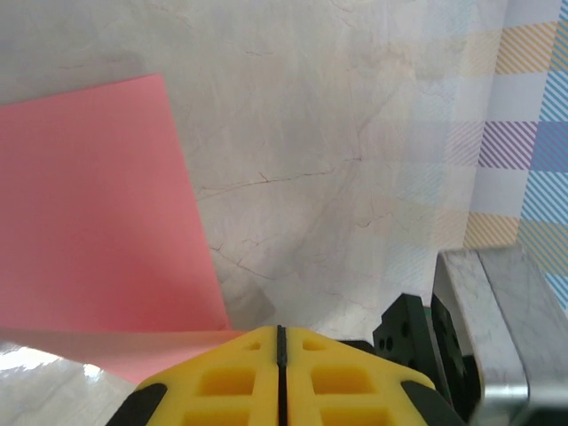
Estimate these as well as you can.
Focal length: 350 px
please estimate depth for pixel (x=33, y=409)
(in cm)
Answer: approximately 9.6cm
Let me know the depth of pixel (x=74, y=43). (in cm)
Answer: approximately 8.9cm
Please give distance of pixel (x=74, y=43) from pixel (x=347, y=235). (in cm)
Answer: approximately 18.7cm
Does pixel (x=120, y=293) lie farther from the camera than pixel (x=530, y=344)?
Answer: yep
Give me the depth of pixel (x=347, y=235). (in cm)
Answer: approximately 23.6cm
Guess how far pixel (x=59, y=204) is from the lens. (in cm)
Answer: approximately 9.2cm
Estimate how far from the lens pixel (x=80, y=327) is. (in cm)
Answer: approximately 10.2cm
